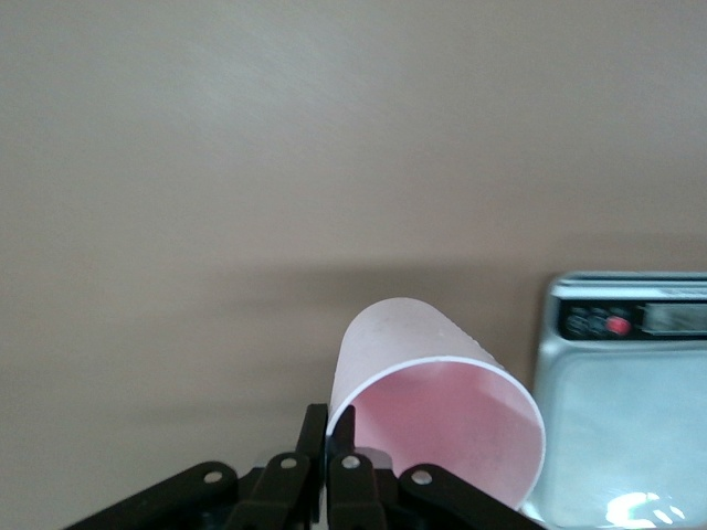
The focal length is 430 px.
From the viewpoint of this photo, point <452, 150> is 29.1 centimeters away.
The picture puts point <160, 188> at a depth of 28.4 centimeters.
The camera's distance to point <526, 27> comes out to 27.7 centimeters.
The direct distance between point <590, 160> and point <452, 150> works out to 9.9 centimeters.
